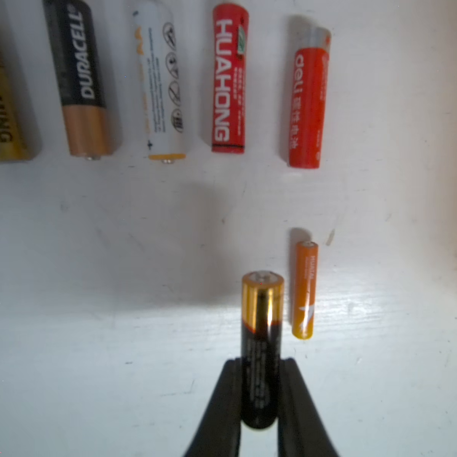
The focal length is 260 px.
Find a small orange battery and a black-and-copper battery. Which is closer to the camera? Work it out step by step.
Small orange battery: pixel (307, 248), depth ≈ 11.2 cm
Black-and-copper battery: pixel (261, 283), depth ≈ 8.0 cm
Compare the depths: 8.0 < 11.2
Closer: black-and-copper battery
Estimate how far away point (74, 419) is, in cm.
12.4
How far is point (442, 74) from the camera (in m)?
0.112
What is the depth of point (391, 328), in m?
0.135
